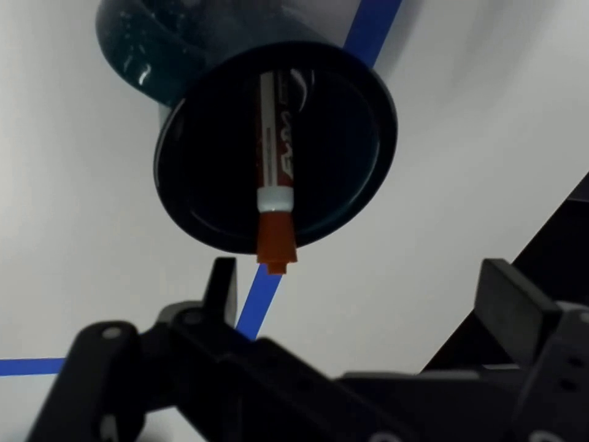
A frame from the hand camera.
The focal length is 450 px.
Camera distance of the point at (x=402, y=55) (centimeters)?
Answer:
Around 27.4 centimeters
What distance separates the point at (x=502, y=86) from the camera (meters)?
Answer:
Around 0.310 meters
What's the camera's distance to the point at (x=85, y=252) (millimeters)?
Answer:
Around 306 millimeters
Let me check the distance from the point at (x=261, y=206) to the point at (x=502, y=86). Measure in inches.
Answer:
Around 8.0 inches
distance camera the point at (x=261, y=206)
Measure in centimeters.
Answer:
Around 20.5 centimeters
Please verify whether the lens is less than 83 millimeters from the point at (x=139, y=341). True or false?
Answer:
False
